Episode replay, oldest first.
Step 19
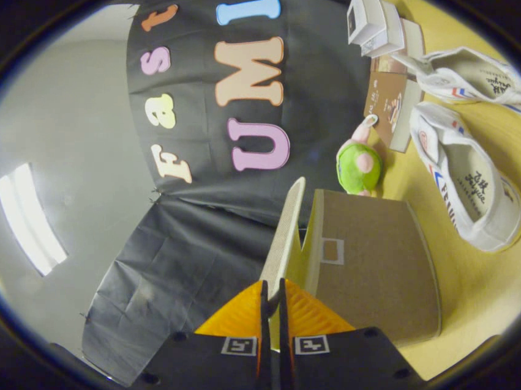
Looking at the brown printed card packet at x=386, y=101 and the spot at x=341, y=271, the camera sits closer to the spot at x=341, y=271.
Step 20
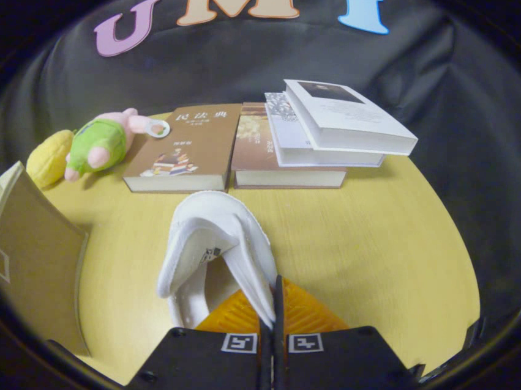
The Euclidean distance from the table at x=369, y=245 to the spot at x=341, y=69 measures 0.60 m.
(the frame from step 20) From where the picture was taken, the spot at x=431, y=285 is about 0.17 m away.
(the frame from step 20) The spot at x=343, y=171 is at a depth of 0.28 m.
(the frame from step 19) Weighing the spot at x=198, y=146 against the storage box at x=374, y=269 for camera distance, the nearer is the storage box at x=374, y=269.
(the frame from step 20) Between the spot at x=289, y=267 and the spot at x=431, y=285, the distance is 0.21 m.
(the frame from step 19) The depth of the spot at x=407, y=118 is 0.27 m.
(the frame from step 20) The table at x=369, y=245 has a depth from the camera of 0.23 m.
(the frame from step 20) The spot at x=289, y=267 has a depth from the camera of 0.21 m.
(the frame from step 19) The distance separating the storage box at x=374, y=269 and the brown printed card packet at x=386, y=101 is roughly 0.39 m.
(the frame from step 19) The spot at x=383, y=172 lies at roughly 0.44 m from the camera.
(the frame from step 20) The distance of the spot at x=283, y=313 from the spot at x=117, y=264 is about 0.24 m.
